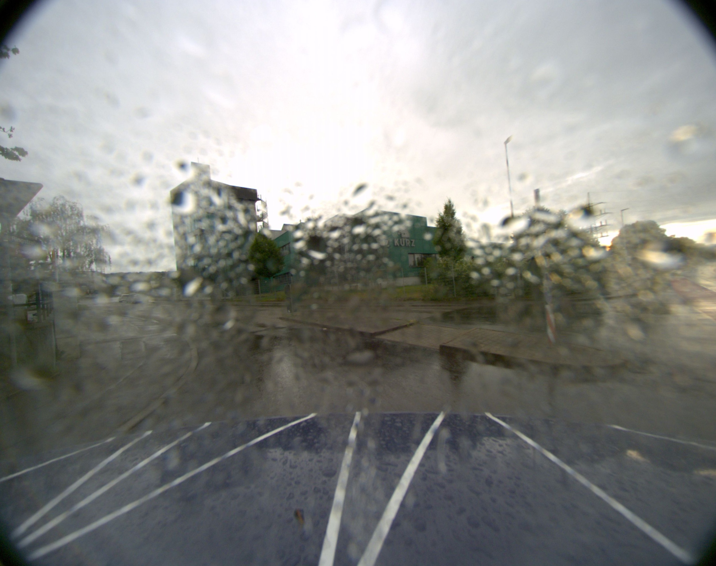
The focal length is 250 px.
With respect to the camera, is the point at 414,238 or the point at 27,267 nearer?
the point at 27,267

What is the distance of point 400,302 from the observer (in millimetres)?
17065

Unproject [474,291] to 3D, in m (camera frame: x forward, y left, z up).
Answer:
(18.35, -8.40, -0.39)

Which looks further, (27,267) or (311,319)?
(311,319)

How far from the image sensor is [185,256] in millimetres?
47079

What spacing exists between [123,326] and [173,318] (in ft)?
13.9

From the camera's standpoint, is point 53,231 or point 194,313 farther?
point 53,231

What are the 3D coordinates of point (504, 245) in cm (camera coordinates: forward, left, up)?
(4798, -2766, 771)

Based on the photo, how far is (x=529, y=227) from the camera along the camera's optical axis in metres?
21.8

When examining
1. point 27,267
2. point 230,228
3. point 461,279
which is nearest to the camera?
point 27,267

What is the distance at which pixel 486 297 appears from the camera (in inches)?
677

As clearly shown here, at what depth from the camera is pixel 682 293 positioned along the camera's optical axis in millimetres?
16045

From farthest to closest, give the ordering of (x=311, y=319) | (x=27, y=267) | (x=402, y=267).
(x=402, y=267), (x=311, y=319), (x=27, y=267)

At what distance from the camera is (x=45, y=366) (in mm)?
4211

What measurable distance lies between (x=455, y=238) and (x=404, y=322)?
11224mm

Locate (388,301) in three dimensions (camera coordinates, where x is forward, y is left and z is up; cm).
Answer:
(1720, -201, -108)

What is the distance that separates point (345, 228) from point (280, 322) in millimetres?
20354

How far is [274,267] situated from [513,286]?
80.7ft

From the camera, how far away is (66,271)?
31.2 metres

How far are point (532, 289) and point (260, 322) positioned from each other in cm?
1742

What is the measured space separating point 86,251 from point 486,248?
188 feet

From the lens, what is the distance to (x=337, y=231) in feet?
110

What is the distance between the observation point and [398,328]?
795 cm
